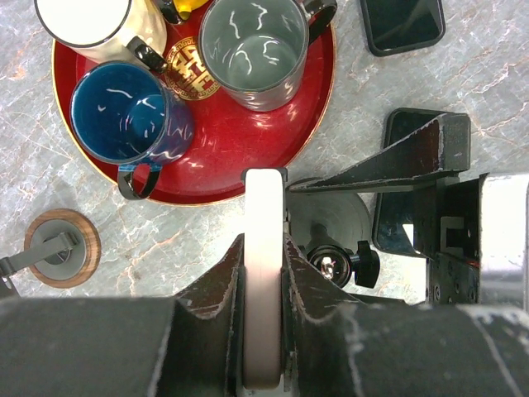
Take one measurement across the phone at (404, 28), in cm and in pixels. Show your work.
Actual size ≈ 7.8 cm
Endpoints: (365, 28), (445, 28)
Size in pixels = 445 − 365 = 80 px
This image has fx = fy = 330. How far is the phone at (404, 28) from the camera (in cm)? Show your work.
Depth = focal length × actual size ÷ size in pixels = 330 × 7.8 ÷ 80 = 32.2 cm
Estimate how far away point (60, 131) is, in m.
0.375
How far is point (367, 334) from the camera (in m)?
0.032
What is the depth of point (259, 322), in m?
0.103
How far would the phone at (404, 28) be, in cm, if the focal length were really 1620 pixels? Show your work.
Depth = focal length × actual size ÷ size in pixels = 1620 × 7.8 ÷ 80 = 157.9 cm
